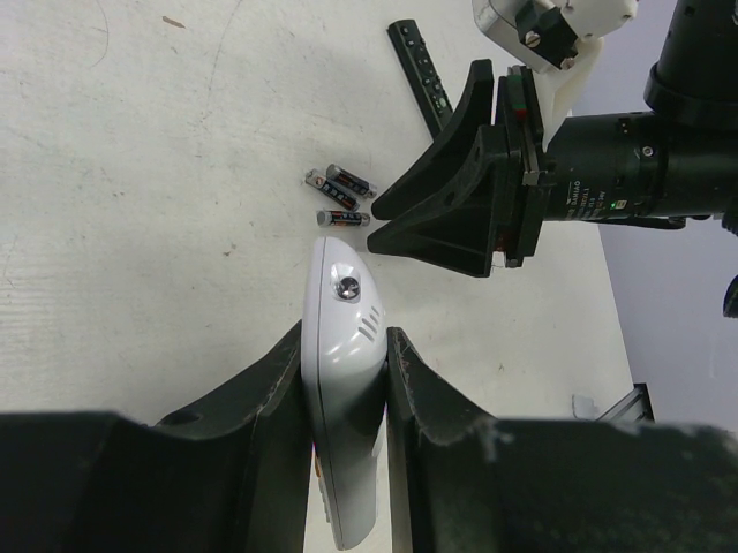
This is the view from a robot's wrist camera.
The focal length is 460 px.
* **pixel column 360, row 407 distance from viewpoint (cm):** 11
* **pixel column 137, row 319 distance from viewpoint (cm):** 21
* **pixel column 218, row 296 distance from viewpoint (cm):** 24
